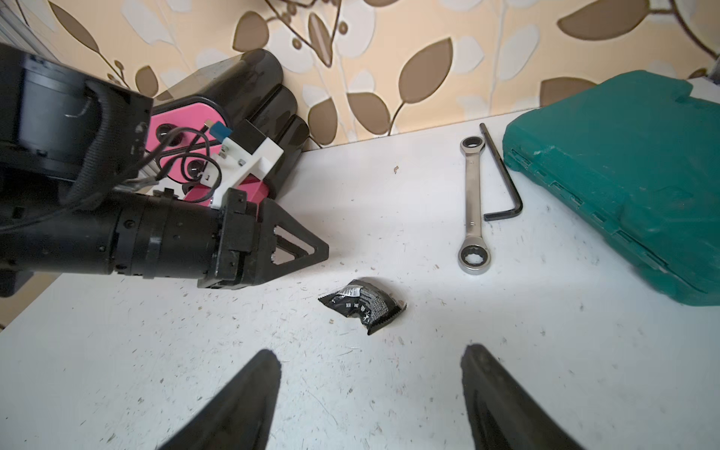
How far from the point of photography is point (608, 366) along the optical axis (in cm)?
19.1

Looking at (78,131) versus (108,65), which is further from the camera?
(108,65)

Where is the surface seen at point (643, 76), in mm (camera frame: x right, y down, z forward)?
(348, -169, 314)

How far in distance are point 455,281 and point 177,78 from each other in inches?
25.44

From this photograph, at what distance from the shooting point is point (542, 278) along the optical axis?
0.809ft

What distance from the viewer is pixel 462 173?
0.378 metres

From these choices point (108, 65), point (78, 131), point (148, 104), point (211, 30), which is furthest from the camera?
point (108, 65)

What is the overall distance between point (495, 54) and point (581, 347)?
1.273ft

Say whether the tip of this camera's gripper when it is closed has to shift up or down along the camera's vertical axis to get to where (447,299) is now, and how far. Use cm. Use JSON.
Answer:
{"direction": "down", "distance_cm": 2.5}

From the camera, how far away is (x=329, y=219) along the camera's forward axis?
395 mm

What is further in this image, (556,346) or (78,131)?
(556,346)

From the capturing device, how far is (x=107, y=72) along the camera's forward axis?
544 millimetres

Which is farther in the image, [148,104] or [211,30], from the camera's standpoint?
[211,30]

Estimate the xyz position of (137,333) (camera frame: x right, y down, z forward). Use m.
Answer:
(-0.318, 0.147, 0.350)

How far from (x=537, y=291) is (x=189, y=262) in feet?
0.993

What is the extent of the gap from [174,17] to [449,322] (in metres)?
0.639

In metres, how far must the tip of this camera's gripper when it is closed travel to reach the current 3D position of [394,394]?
0.155

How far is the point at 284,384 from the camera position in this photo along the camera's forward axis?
0.821ft

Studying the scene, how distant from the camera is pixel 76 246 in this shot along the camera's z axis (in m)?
0.156

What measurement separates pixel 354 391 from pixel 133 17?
689 millimetres

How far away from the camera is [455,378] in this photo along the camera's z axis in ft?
0.701

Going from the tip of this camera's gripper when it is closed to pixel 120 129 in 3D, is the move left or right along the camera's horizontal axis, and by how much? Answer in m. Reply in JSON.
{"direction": "left", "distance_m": 0.147}

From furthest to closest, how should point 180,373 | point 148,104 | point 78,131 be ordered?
point 180,373 → point 148,104 → point 78,131

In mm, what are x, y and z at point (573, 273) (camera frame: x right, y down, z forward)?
(199, 47, 241)

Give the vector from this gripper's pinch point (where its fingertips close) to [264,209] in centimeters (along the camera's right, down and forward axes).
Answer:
(-9.1, -6.0, 13.1)

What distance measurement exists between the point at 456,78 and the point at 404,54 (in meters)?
0.097

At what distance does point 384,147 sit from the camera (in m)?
0.487
